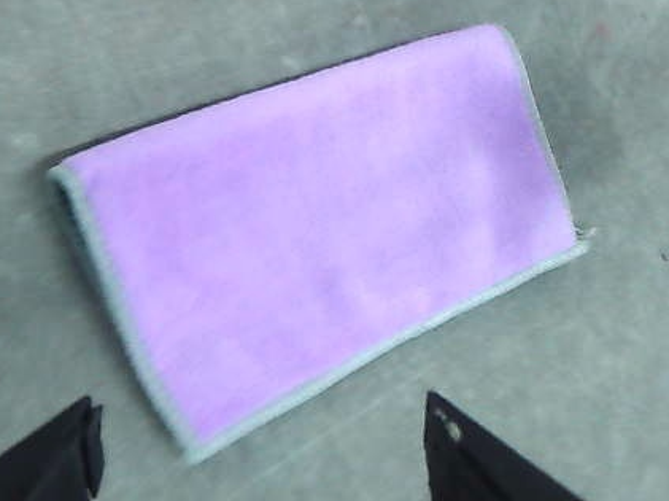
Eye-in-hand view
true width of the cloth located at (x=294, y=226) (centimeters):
12.4
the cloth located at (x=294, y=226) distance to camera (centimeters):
30.7
